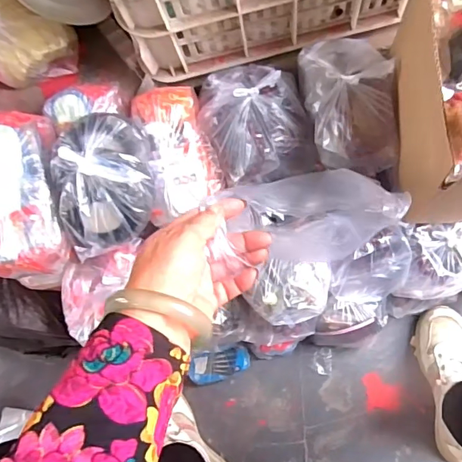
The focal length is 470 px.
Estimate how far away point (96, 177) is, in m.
0.52
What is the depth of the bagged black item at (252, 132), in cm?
60.4
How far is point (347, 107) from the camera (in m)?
0.56
